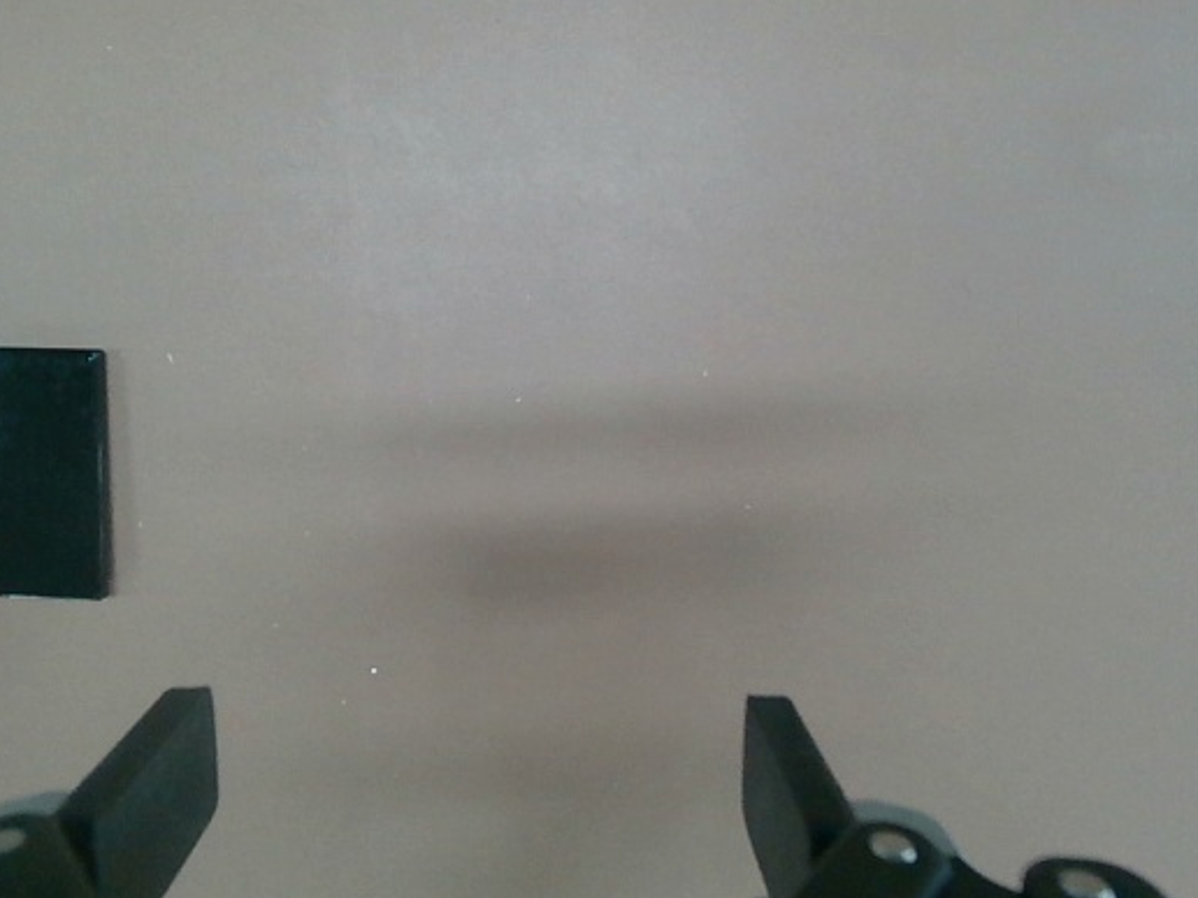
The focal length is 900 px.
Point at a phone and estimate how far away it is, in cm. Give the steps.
Location: (47, 474)
Edge pixels: (44, 349), (51, 598)
Apparent span = sqrt((51 - 44)^2 + (598 - 349)^2) = 249 px
Physical span: about 15.6 cm
Depth = focal length * physical span / apparent span = 900 * 15.6 / 249 = 56.4 cm
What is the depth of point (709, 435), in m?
0.550
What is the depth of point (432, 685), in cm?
57.2
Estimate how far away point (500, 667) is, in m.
0.570
